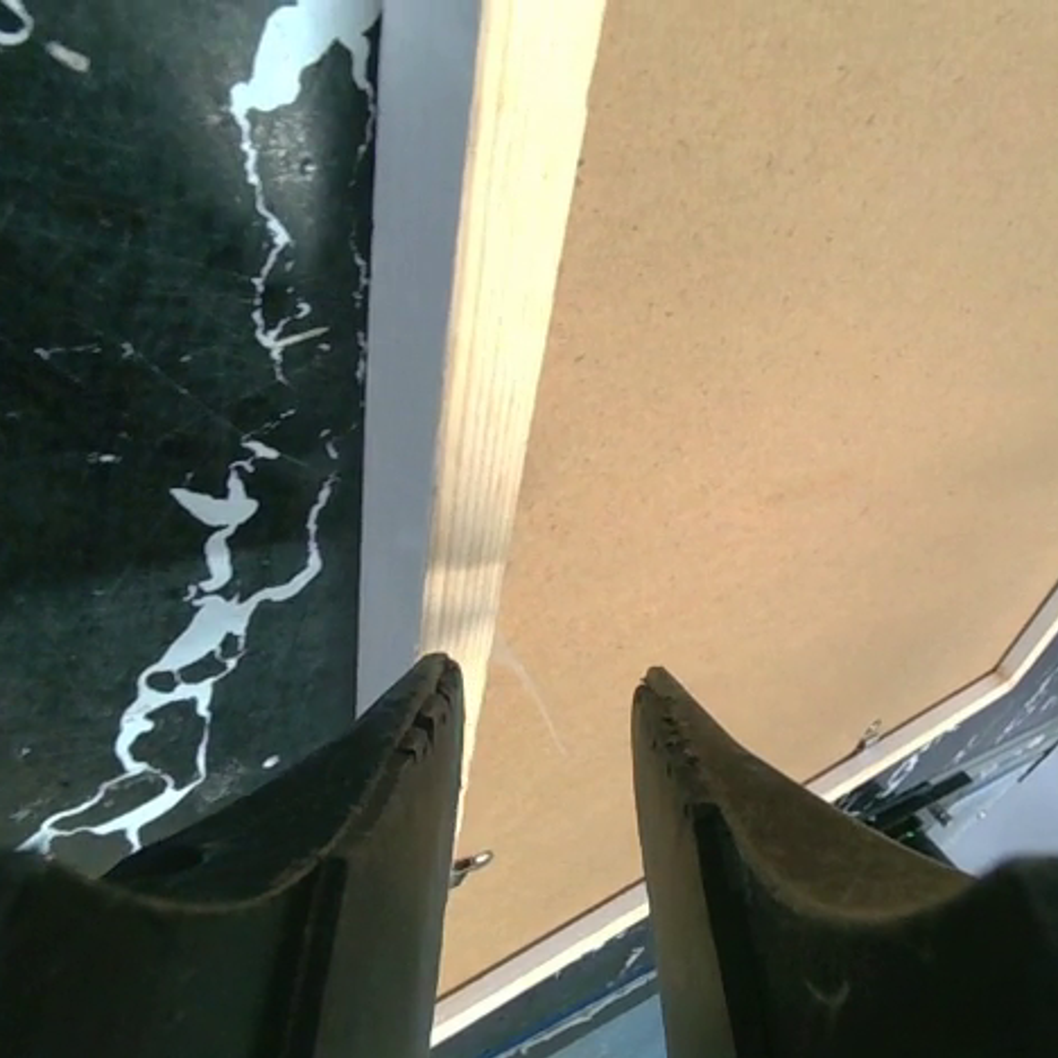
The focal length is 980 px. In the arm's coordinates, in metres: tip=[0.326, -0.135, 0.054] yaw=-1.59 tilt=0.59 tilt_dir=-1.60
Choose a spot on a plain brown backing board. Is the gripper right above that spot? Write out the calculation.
Plain brown backing board: at (946, 215)
Where the gripper would land: (481, 589)
Error right in the image ~ 0.111 m
Error up in the image ~ 0.025 m
Image right, in the arm's axes = (cos(yaw), sin(yaw)) = (cos(-1.59), sin(-1.59)) = (-0.019, -1.000)
Image up, in the arm's axes = (-sin(yaw), cos(yaw)) = (1.000, -0.019)
Move = error right * image right + error up * image up = 0.111 * (-0.019, -1.000) + 0.025 * (1.000, -0.019) = (0.023, -0.111) m
New position = tip + move = (0.326, -0.135) + (0.023, -0.111) = (0.349, -0.246) m
Distance to move = sqrt(0.023**2 + (-0.111)**2) = 0.113 m
Lined up (within 0.02 m)? 0.113 >= 0.02, so no
